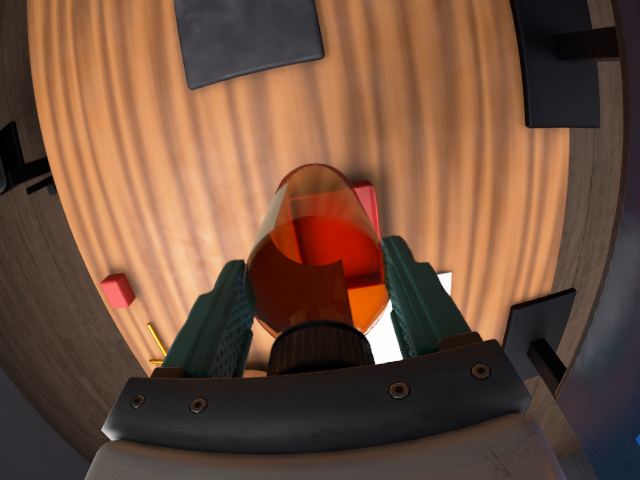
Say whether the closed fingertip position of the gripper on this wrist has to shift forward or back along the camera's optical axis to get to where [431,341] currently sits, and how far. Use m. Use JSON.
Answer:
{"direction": "back", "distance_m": 0.074}

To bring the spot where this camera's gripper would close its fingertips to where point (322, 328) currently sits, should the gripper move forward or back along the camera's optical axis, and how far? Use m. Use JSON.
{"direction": "back", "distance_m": 0.063}

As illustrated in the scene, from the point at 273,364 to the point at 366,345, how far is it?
2.9 centimetres

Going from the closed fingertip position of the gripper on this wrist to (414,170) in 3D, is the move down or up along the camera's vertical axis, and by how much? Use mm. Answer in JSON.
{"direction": "up", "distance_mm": 99}

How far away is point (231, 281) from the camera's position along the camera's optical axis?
0.129 m

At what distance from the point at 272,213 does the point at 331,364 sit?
97 mm

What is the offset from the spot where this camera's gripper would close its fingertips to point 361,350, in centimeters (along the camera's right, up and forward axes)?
(1.4, -1.7, -6.5)

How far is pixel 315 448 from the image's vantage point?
0.047 m

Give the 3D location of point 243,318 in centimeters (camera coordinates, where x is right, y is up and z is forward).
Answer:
(-3.4, -3.5, 13.1)

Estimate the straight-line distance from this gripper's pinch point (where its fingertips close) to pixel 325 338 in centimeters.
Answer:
6.8

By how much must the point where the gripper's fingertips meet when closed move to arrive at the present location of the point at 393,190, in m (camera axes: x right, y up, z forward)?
(0.091, 0.076, 0.211)

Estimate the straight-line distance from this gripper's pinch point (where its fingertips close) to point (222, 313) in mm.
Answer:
57

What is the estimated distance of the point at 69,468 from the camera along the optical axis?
2.188m

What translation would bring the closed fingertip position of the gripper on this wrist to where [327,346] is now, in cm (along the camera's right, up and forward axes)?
(0.4, -1.4, -6.9)

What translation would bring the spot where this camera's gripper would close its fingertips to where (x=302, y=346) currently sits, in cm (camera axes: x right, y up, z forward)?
(-0.3, -1.4, -6.8)

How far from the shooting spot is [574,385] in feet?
0.984

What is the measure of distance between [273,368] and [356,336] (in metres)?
0.027

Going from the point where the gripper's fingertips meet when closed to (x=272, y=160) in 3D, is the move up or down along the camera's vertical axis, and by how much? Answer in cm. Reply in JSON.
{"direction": "up", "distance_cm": 10.9}

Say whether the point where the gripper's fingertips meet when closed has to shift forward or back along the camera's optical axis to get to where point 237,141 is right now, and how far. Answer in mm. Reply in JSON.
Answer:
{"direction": "forward", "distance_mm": 187}

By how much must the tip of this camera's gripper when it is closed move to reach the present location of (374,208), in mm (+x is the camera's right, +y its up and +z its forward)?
(64, 52, 198)
